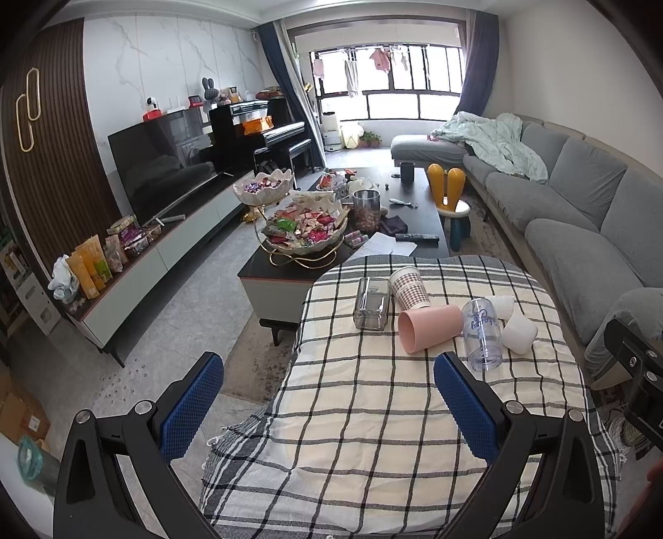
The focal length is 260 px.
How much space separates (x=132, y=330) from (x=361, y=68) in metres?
4.713

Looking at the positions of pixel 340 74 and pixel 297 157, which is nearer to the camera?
pixel 297 157

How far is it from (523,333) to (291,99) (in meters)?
3.561

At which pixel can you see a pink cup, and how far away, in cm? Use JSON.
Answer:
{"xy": [429, 328], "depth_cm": 38.7}

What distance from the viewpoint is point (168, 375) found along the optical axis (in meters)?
0.990

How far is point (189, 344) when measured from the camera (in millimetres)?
1131

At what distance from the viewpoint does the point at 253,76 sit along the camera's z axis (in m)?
2.427

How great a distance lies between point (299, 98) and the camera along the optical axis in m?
2.698

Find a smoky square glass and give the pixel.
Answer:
(372, 309)

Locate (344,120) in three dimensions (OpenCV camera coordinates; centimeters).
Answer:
(28.2, -299.9, 407.1)

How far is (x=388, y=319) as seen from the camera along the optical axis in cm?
47.1

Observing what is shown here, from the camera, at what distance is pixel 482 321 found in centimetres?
36.8

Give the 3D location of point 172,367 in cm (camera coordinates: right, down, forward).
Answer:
(-76.6, 41.9, 102.3)

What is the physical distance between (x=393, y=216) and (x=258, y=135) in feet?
5.762

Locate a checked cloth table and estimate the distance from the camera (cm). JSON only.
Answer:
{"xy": [373, 415], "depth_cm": 34.5}

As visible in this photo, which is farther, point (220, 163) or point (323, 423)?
point (220, 163)

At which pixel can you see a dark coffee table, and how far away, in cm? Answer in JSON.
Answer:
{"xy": [419, 216], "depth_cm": 99.5}

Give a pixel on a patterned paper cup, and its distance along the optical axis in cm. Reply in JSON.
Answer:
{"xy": [410, 287], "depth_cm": 46.6}

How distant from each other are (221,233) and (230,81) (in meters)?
1.855

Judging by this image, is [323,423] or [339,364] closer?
[323,423]

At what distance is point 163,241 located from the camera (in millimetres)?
1303

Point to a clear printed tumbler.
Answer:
[481, 334]

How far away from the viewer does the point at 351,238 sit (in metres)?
0.882
